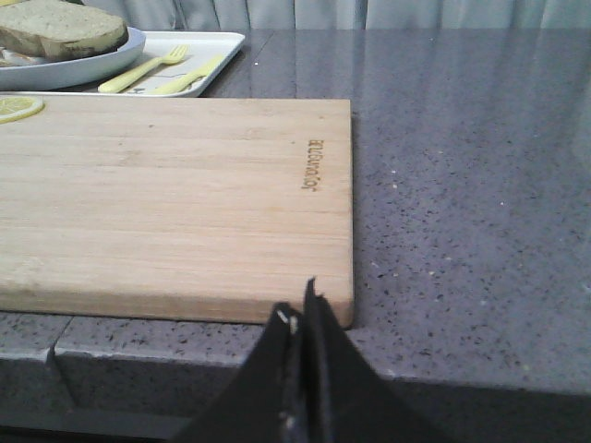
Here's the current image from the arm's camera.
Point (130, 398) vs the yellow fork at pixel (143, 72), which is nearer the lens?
Point (130, 398)

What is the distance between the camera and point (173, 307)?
19.2 centimetres

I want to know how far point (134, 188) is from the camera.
26.2 centimetres

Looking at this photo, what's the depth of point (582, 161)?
31.5 centimetres

